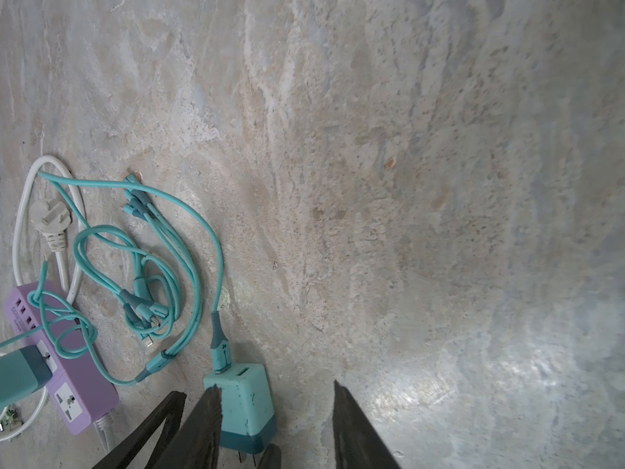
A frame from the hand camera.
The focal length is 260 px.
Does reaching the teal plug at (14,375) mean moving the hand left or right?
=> Left, I think.
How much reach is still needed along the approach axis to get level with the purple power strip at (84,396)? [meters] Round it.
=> About 0.12 m along the axis.
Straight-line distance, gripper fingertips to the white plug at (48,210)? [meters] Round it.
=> Something like 0.32 m.
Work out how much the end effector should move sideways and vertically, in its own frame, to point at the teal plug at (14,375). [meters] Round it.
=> The alignment correction needed for the teal plug at (14,375) in the gripper frame is 0.25 m to the left and 0.13 m down.
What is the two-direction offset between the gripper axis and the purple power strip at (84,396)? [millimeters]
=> Move 193 mm to the left and 156 mm down.
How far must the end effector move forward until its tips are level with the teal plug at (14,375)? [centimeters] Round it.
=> It's 12 cm.
